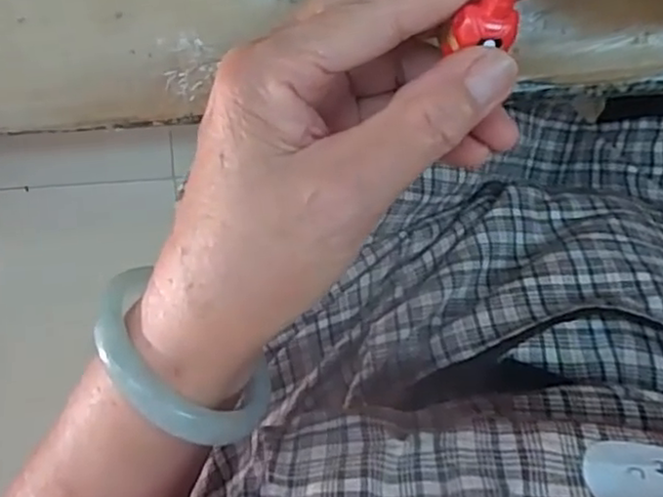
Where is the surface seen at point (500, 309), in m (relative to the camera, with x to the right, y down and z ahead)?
(0.071, 0.024, 0.322)

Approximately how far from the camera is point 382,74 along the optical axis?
0.21 meters

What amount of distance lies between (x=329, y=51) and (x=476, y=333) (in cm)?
17.9

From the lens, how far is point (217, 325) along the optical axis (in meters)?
0.19

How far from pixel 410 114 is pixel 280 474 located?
11.6 cm

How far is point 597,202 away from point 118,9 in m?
0.27

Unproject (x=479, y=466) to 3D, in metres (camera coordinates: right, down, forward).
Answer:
(0.038, 0.058, 0.207)

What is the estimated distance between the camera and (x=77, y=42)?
215 mm

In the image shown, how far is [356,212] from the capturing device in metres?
0.17

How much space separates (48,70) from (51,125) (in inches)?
0.80

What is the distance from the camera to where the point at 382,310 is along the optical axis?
33.3 cm

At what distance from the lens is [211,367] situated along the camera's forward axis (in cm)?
19.7

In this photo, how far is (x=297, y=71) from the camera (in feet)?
0.56

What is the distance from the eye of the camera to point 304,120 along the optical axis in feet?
0.58

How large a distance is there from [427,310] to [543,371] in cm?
5.3

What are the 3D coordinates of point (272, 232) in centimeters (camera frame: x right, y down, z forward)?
(-1.6, -0.5, 17.4)

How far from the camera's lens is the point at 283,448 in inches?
8.83

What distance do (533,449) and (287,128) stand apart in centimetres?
11.5
